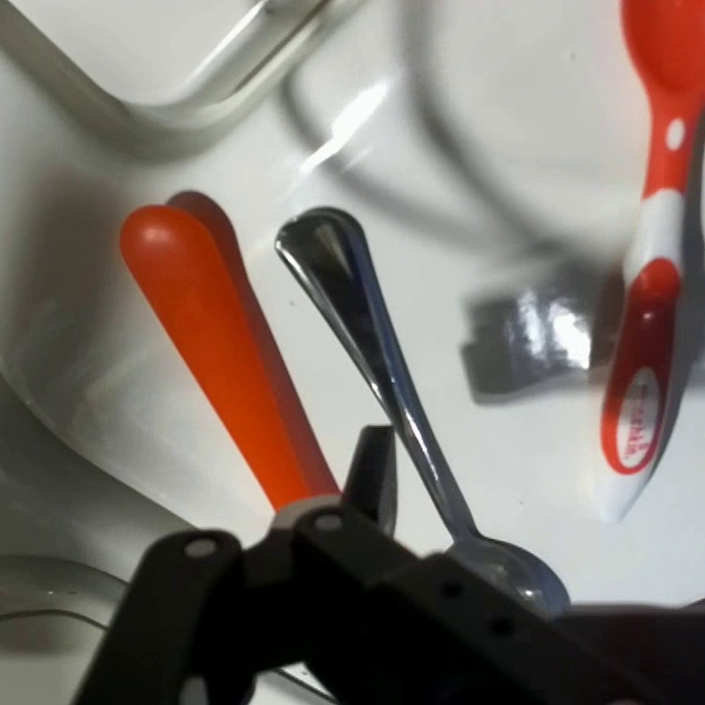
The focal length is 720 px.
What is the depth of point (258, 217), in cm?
17.2
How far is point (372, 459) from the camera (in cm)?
13.4
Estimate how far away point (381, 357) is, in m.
0.192
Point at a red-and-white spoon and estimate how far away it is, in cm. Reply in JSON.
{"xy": [657, 235], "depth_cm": 16.5}
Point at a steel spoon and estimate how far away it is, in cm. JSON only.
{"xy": [405, 411], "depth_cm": 20.3}
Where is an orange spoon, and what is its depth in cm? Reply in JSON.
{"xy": [226, 356], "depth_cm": 18.7}
